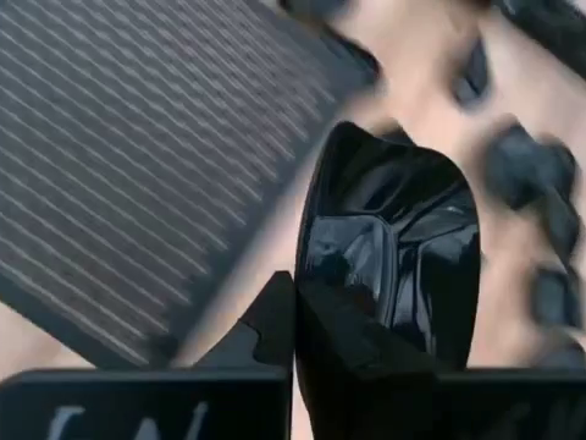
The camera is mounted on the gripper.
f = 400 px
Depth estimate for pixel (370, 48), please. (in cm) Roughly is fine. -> approx. 45 cm
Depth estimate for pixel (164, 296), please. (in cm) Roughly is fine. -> approx. 18 cm
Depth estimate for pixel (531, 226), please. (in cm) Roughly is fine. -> approx. 45 cm
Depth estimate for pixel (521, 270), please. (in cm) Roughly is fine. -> approx. 43 cm
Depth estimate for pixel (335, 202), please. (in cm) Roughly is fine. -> approx. 13 cm
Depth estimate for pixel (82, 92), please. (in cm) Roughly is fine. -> approx. 19 cm
